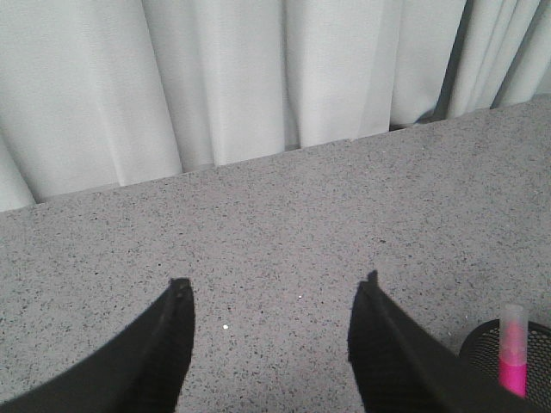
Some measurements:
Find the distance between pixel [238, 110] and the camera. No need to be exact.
The depth is 0.46 m.
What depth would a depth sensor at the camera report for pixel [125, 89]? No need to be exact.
I'd estimate 0.39 m.
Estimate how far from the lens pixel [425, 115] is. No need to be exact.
Looks like 0.64 m.
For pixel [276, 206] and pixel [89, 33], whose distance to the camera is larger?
Farther: pixel [276, 206]
